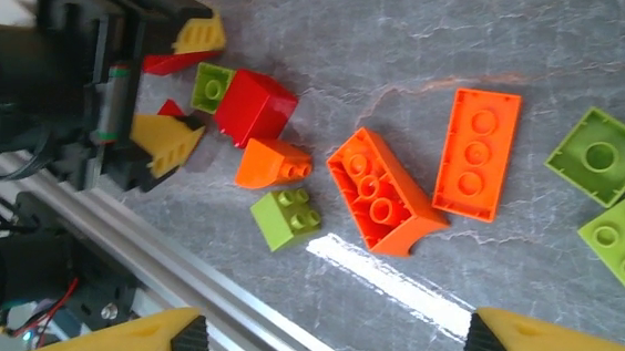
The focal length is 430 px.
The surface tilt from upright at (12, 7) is 43 degrees.
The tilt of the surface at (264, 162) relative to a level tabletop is 1 degree.
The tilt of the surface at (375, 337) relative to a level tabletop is 0 degrees.
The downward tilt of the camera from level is 57 degrees.
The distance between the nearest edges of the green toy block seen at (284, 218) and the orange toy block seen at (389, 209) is 2.7 cm.
